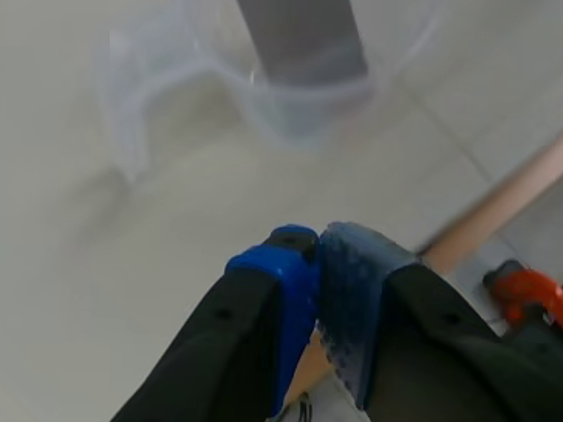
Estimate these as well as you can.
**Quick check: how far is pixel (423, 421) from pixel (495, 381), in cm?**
My estimate is 2.0 centimeters.

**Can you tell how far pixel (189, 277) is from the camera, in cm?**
I'd say 25.8 centimeters.

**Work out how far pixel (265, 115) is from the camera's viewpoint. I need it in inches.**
Maybe 11.0 inches.

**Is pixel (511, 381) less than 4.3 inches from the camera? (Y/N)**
Y

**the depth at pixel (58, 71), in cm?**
About 28.6 centimeters.

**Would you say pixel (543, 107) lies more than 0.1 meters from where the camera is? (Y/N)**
Y

